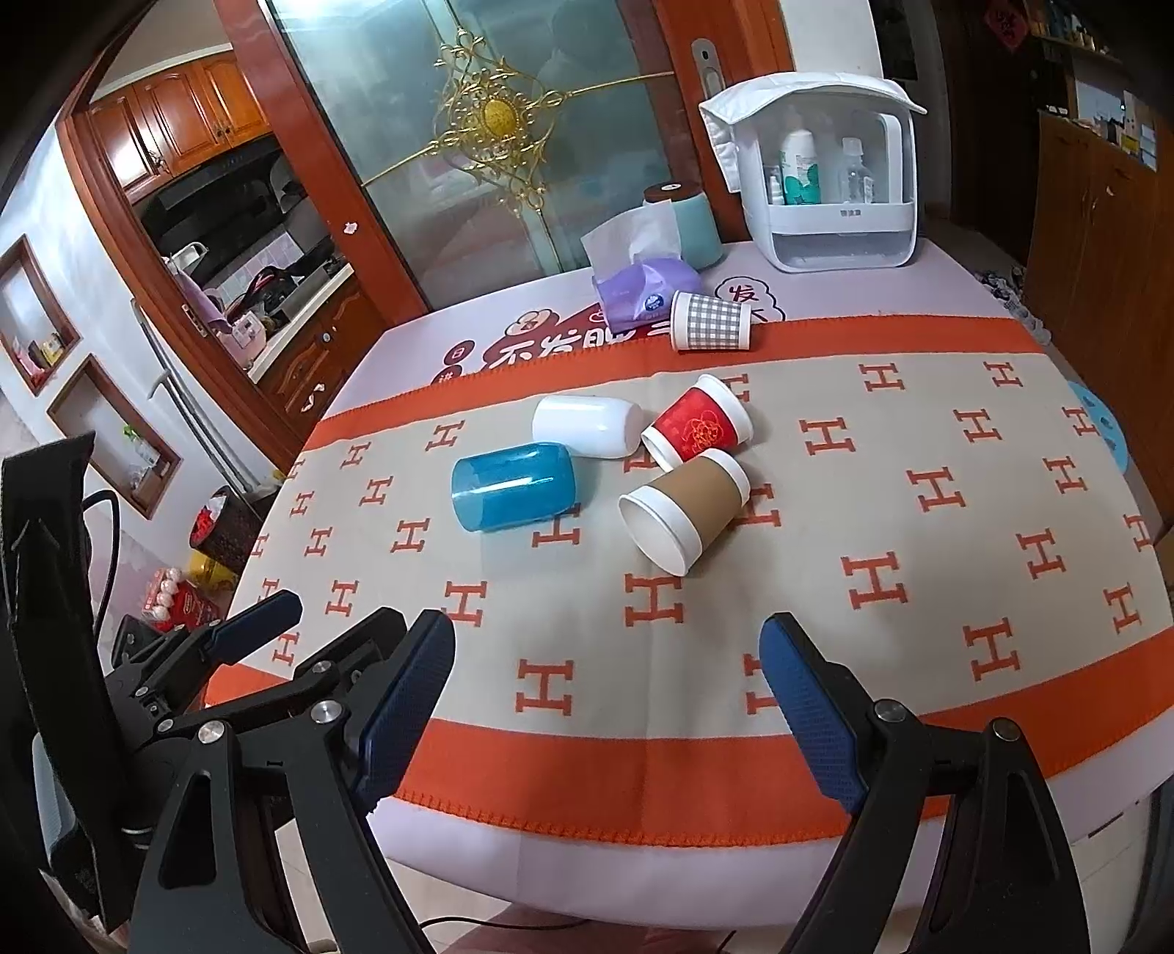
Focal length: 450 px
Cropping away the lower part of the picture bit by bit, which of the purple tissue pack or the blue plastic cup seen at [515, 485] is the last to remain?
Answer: the purple tissue pack
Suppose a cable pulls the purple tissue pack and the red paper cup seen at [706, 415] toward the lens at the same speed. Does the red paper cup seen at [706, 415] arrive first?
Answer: yes
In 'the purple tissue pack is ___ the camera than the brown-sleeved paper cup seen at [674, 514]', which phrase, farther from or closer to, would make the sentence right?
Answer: farther from
